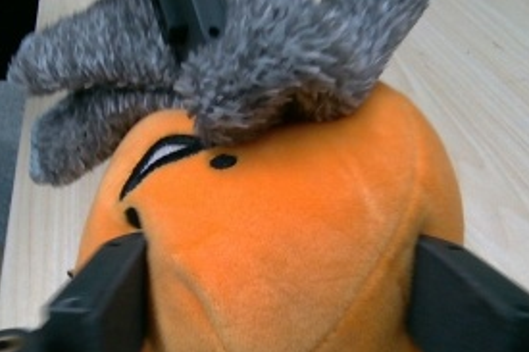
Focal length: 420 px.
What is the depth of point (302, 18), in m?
0.095
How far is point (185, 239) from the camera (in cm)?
8.3
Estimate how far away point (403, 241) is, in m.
0.084
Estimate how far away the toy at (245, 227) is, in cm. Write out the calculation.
Physical size ≈ 8.6 cm
Edge pixels: (85, 227), (460, 227)
Size in pixels = 460 − 85 = 375 px
Distance = focal length × physical size ÷ size in pixels = 420 × 8.6 ÷ 375 = 9.6 cm
